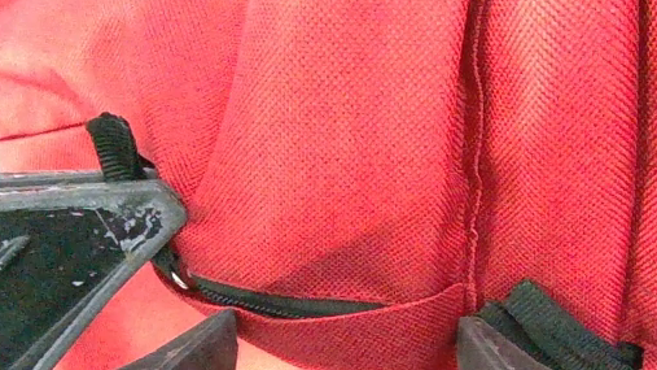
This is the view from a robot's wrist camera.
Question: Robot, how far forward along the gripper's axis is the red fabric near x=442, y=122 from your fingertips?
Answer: 0.6 inches along the approach axis.

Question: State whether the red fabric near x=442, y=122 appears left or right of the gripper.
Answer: It's right for the red fabric near x=442, y=122.

